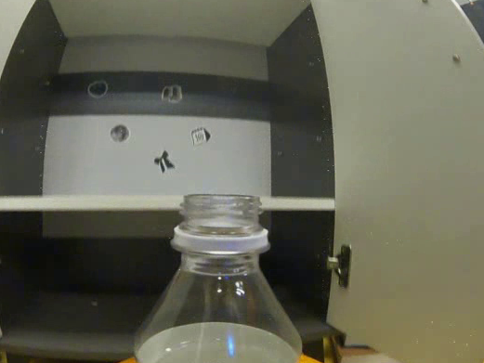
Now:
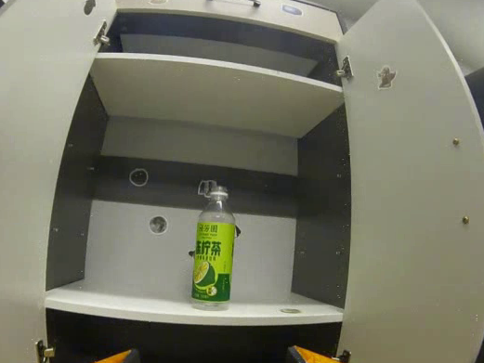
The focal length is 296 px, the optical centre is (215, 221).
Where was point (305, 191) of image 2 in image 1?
[277, 96]
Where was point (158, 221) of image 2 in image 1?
[119, 130]
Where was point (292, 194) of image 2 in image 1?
[264, 99]
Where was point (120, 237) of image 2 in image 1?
[79, 148]
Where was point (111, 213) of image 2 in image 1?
[68, 126]
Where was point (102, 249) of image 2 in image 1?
[60, 162]
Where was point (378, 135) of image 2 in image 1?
[346, 16]
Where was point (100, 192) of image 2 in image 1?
[57, 107]
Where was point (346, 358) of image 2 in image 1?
[346, 257]
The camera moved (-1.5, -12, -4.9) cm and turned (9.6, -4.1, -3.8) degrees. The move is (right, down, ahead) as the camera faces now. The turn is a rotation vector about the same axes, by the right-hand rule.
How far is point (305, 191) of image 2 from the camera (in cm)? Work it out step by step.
Same point in image 1: (277, 96)
Lens distortion: too large to triangulate
Depth by eye ≈ 66.3 cm
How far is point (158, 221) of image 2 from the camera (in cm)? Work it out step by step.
Same point in image 1: (119, 130)
Lens distortion: too large to triangulate
Depth by eye ≈ 65.6 cm
